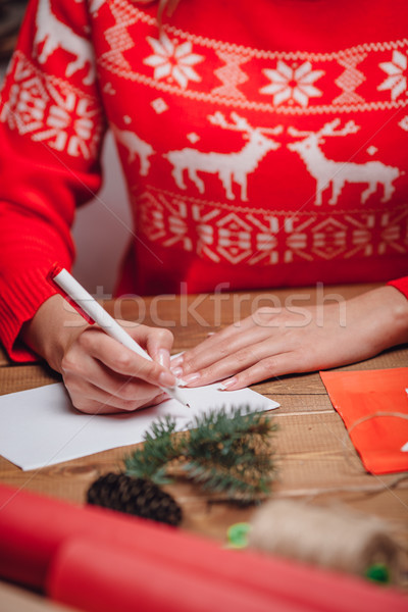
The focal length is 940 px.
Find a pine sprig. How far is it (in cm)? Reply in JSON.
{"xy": [212, 453], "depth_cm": 64.9}
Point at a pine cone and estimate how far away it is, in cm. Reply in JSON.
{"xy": [135, 498], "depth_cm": 59.4}
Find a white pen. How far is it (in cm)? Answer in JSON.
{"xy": [99, 316], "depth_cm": 74.2}
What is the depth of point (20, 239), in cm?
91.5
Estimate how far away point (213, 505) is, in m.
0.624
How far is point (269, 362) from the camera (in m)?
0.795
